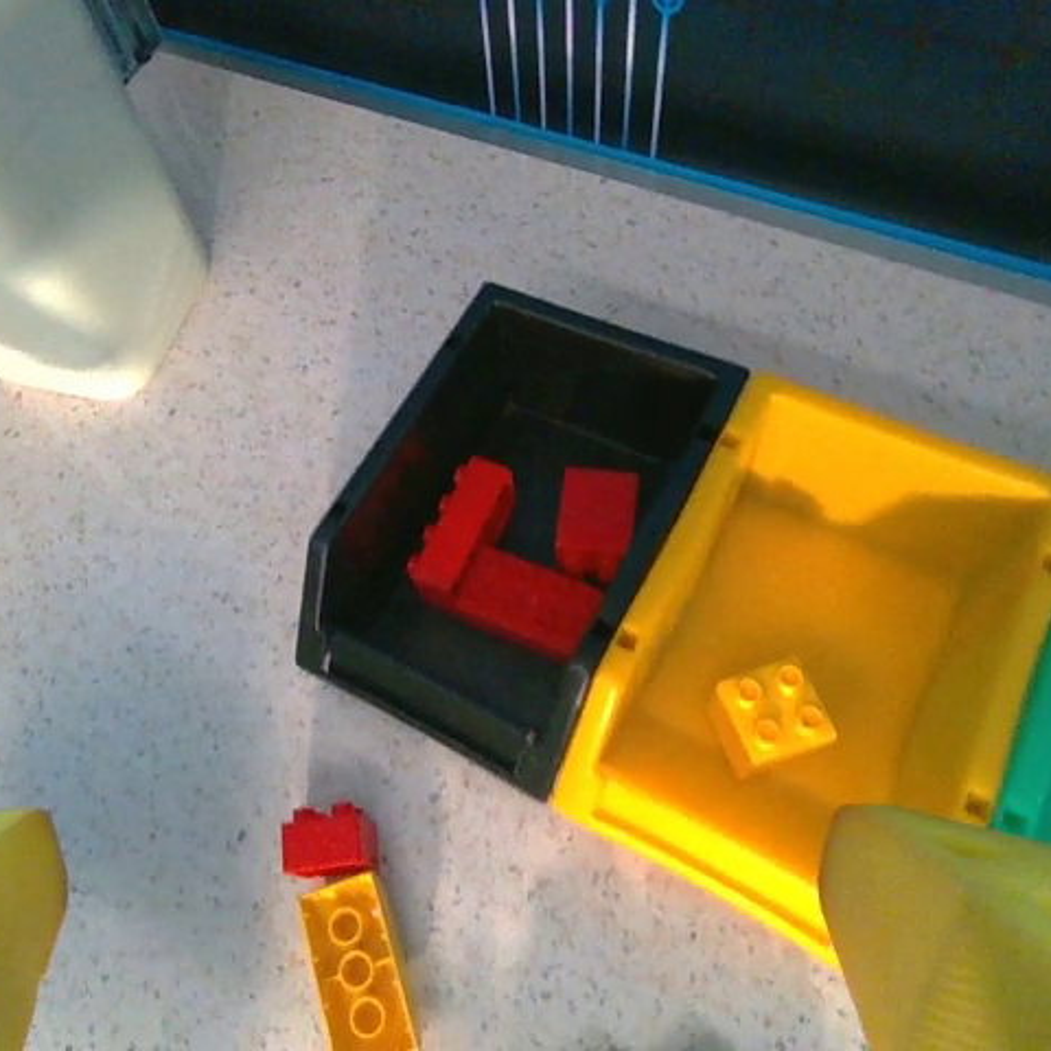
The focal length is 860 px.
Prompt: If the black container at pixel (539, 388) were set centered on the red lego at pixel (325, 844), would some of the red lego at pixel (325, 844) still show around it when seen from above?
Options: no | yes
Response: no

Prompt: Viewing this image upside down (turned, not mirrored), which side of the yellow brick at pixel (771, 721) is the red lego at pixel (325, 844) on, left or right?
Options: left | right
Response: right

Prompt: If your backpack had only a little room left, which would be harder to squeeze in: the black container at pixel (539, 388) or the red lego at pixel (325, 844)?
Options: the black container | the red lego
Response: the black container

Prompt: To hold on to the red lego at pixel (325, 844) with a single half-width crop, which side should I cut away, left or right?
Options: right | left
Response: right

